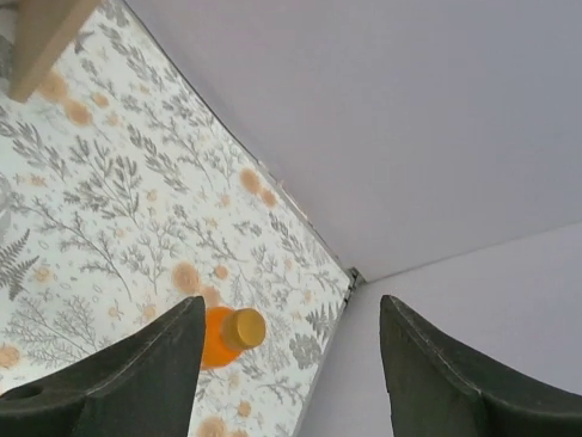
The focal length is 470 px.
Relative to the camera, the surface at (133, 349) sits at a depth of ten centimetres.
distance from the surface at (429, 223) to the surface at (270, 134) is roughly twenty-eight centimetres
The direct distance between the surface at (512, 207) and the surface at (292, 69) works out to thirty-six centimetres.
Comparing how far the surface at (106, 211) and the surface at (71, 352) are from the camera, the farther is the surface at (106, 211).
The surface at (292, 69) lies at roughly sixty-four centimetres from the camera.
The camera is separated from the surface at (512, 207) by sixty-five centimetres.
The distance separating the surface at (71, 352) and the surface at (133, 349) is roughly forty centimetres.
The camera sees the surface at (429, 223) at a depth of seventy-two centimetres.
